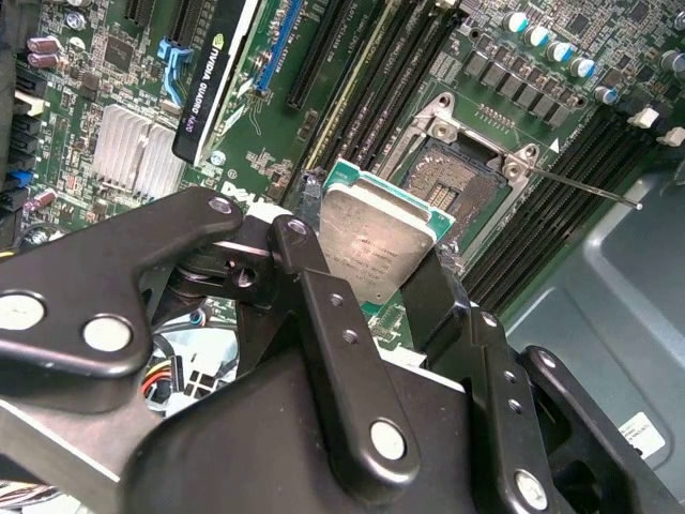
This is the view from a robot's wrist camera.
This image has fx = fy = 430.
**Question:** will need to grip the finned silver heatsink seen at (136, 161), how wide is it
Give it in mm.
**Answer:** My estimate is 44 millimetres.

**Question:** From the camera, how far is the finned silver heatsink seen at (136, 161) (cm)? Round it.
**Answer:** Estimated at 22 centimetres.

